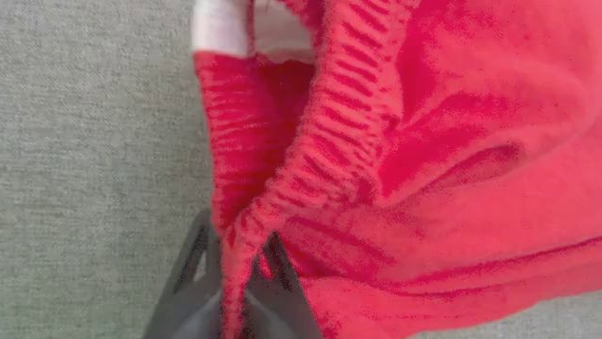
Is pixel (64, 156) nearer the camera than pixel (323, 127) is? (yes/no)
no
Please tell me the depth of pixel (120, 287) as seen from the camera.
5.0 in
Would pixel (12, 5) be more than 4 in from the camera in this shot? (yes/no)
yes
